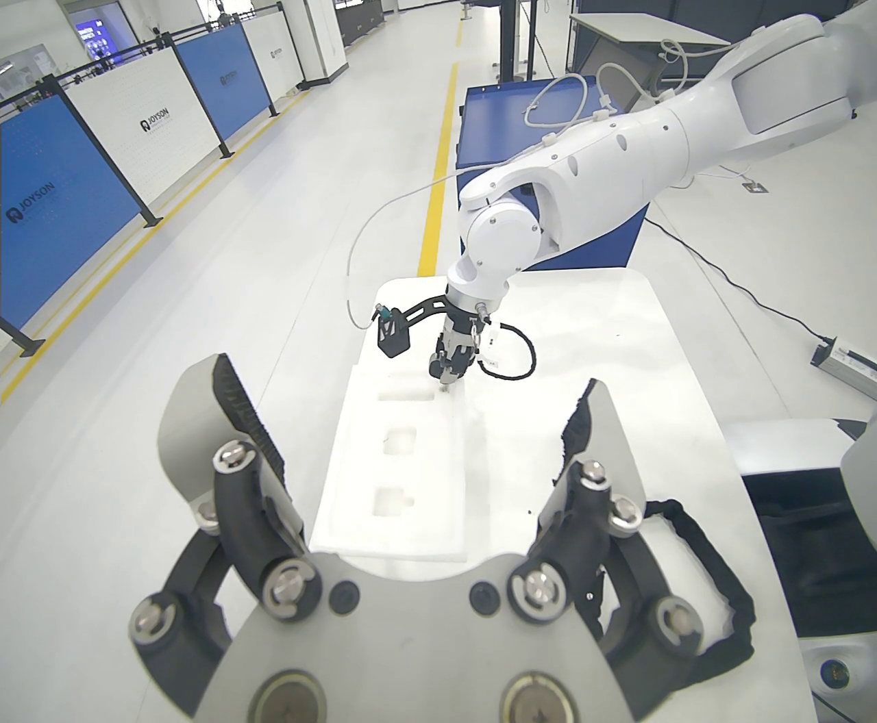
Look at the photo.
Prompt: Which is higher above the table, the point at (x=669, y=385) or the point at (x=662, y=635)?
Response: point at (x=662, y=635)

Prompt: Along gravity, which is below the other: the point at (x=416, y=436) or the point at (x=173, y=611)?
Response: point at (x=416, y=436)

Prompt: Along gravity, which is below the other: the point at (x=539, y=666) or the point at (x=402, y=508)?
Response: point at (x=402, y=508)

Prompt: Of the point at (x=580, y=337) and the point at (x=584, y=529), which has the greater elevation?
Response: point at (x=584, y=529)

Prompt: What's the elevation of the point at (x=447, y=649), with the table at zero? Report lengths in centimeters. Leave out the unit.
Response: 41.4

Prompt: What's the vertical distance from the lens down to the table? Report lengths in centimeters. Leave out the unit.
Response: 48.3

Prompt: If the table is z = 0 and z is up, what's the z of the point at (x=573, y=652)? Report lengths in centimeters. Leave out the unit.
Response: 41.0

